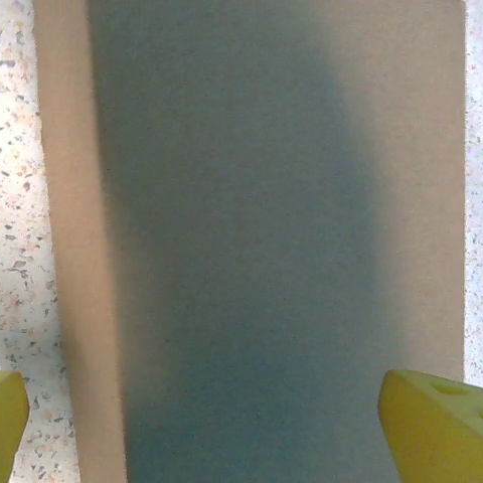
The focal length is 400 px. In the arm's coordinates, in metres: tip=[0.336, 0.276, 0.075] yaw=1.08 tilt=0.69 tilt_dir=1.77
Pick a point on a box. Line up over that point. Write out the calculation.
Box: at (266, 201)
Where the gripper would land: (182, 379)
Offset right in the picture ≈ 0.026 m
Offset up in the picture ≈ 0.046 m
Picture right, in the arm's axes = (cos(yaw), sin(yaw)) = (cos(1.08), sin(1.08)) = (0.471, 0.882)
Picture up, in the arm's axes = (-sin(yaw), cos(yaw)) = (-0.882, 0.471)
Move = offset right × picture right + offset up × picture up = 0.026 × (0.471, 0.882) + 0.046 × (-0.882, 0.471) = (-0.028, 0.045) m
Target = tip + move = (0.336, 0.276) + (-0.028, 0.045) = (0.308, 0.321) m
Distance to move = √((-0.028)² + 0.045²) = 0.053 m
Lined up already (within 0.02 m)? 0.053 ≥ 0.02, so no
